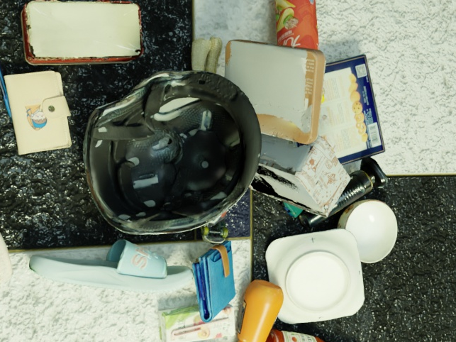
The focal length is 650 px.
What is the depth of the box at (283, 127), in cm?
99.2
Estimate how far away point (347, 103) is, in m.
1.119
